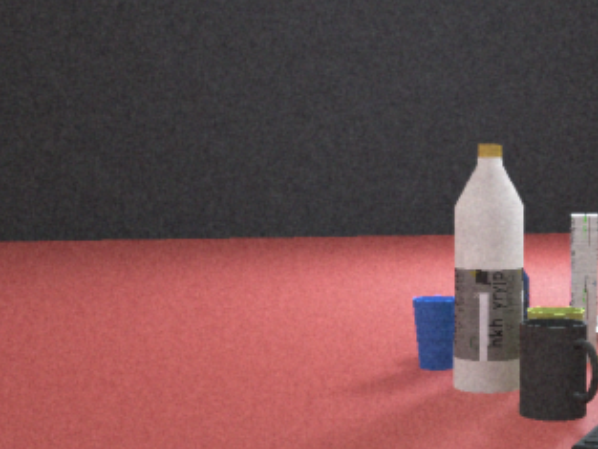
### Between the spot at (x=228, y=314) and the bottle near (x=488, y=279), which is nearer the lens?
bottle near (x=488, y=279)

### How far does the cup near (x=434, y=331) lie from the point of view of this shot? In feet, please. Digits only.
5.1

### Can you measure the cup near (x=434, y=331) to the bottle near (x=488, y=279)? In feet, please. Digits only.
0.6

### How far into the scene is the spot at (x=184, y=306), counting from the camera? In feet, please. Digits only.
7.5

### Please verify whether the lens is less than 10 ft from the spot at (x=2, y=398).
yes

### How far away from the viewer does the spot at (x=493, y=272) sit? In feet, please. Digits only.
4.5

### camera to the spot at (x=438, y=337) distance pls
In feet, please. Digits only.
5.1

### Please determine how far apart the spot at (x=2, y=398) and the spot at (x=493, y=272) are. In feet, please. Digits only.
2.0

